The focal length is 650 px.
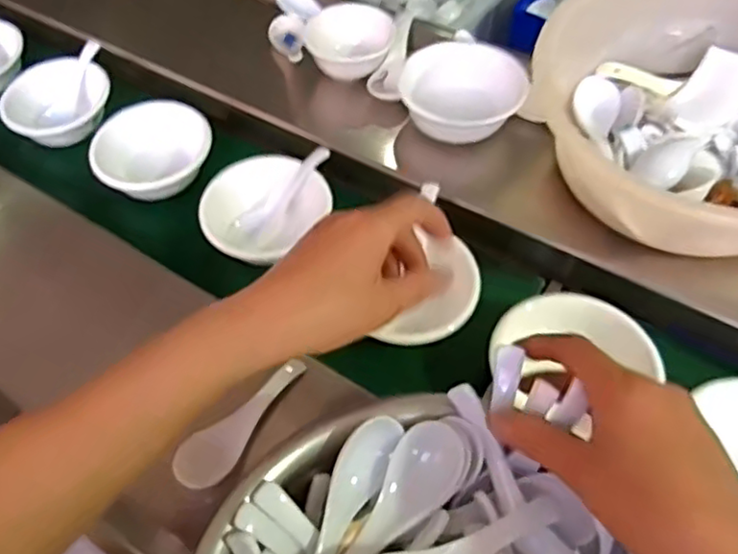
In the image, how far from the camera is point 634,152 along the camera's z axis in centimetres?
55.0

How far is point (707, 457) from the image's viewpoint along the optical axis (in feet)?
0.892

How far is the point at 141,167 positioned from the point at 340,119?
8.12 inches

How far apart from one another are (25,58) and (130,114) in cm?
18.8

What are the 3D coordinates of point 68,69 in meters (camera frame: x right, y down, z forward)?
(-0.324, -0.224, 0.668)

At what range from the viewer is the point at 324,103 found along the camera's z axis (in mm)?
673

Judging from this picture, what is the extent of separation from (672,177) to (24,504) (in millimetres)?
494

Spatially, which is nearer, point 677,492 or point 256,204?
point 677,492

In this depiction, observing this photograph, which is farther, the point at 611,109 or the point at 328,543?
the point at 611,109

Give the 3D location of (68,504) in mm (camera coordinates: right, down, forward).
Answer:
(-141, 107, 291)

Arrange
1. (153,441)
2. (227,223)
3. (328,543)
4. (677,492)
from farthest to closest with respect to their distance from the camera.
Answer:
(227,223) → (328,543) → (153,441) → (677,492)

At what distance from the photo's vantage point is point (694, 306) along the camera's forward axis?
1.875 feet

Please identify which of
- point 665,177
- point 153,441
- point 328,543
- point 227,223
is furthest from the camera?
point 227,223

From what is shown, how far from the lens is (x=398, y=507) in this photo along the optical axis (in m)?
0.348

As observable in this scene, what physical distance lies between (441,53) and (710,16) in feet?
0.735

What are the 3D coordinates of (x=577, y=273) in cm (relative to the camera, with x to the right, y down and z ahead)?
(17.9, -0.3, 59.5)

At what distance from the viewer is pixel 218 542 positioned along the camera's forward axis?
1.052 ft

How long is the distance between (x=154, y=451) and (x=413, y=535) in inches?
5.58

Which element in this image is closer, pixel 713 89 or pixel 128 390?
pixel 128 390

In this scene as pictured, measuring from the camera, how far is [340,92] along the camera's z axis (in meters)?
0.658

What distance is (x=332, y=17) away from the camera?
659 millimetres

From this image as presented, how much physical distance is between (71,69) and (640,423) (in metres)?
0.644

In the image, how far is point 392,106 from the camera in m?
0.636
